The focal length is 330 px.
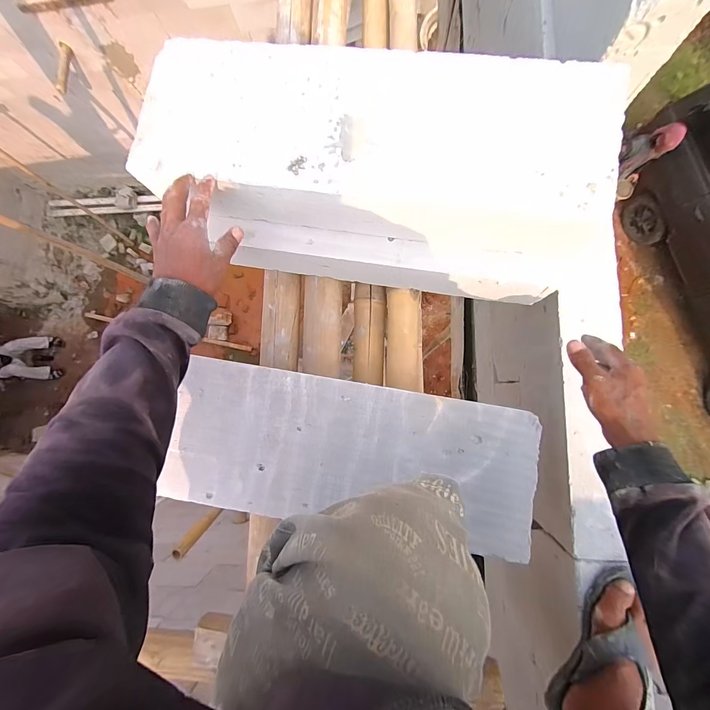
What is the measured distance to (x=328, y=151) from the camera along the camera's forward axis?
40.7cm

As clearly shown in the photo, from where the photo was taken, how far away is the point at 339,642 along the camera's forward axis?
0.536 ft

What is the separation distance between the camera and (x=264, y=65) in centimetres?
43.1

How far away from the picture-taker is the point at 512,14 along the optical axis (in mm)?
781

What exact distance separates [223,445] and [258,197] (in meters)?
0.358

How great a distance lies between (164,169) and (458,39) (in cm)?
146.0

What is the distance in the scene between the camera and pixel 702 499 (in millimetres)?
300

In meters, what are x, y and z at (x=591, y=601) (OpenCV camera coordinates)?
(0.367, 0.382, 0.520)

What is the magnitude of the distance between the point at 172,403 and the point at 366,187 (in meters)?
0.331

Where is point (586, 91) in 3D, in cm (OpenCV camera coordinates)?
(25.6, -29.1, 36.6)

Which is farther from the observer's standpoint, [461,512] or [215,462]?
[215,462]

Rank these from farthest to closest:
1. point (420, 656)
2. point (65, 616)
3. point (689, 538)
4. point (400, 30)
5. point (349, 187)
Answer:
point (400, 30) → point (349, 187) → point (689, 538) → point (65, 616) → point (420, 656)

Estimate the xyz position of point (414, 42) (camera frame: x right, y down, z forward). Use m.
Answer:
(0.115, -0.602, 0.639)

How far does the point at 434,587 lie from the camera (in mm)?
168

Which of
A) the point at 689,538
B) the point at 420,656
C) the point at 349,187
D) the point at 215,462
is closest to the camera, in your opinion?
the point at 420,656

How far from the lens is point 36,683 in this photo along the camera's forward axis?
0.137m

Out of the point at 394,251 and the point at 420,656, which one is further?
the point at 394,251

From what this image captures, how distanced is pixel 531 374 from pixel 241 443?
57.9 cm

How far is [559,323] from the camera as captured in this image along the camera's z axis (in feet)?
1.904

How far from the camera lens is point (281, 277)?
0.603m

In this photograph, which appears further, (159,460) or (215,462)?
(215,462)

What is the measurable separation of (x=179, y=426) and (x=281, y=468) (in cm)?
15.7

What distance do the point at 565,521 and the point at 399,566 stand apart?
0.539 m
